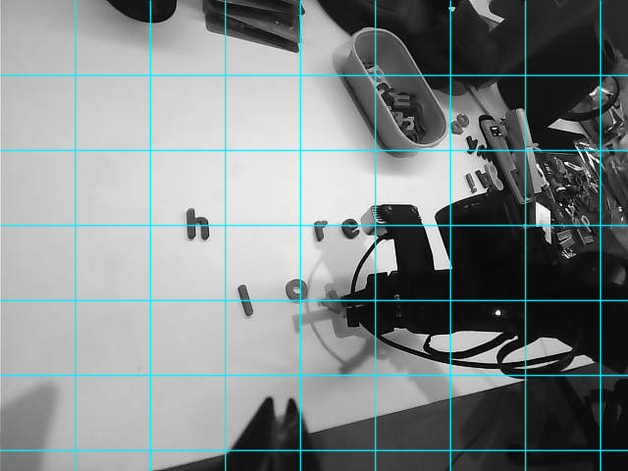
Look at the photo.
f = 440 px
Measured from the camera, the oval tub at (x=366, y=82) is 0.61 metres away.
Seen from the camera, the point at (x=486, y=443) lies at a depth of 1.51 metres.
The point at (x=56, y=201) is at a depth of 0.40 metres.
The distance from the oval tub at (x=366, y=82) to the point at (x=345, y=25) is 0.14 metres.
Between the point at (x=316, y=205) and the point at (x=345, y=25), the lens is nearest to the point at (x=316, y=205).
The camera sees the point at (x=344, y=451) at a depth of 1.25 metres.
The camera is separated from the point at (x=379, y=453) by 1.30 metres.
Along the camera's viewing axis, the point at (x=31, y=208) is 0.39 metres out.
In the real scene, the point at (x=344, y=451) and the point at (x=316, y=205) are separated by 0.96 metres, point to point.
